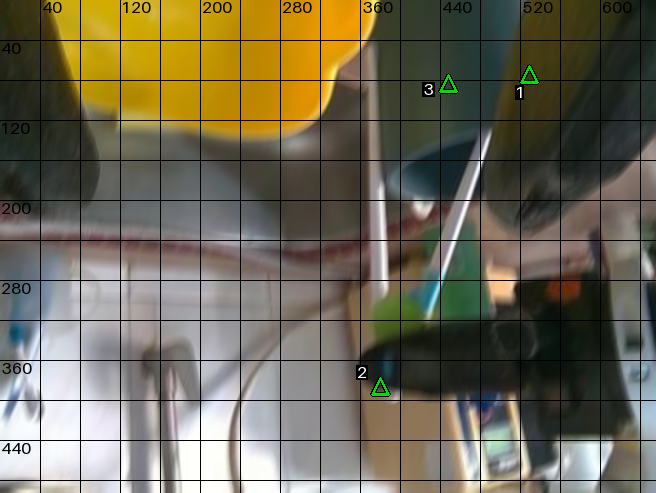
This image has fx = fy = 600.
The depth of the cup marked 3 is 0.239 meters.
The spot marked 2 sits 0.268 meters from the camera.
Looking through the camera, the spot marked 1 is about 0.077 meters away.
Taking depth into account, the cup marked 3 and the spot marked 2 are 0.134 meters apart.
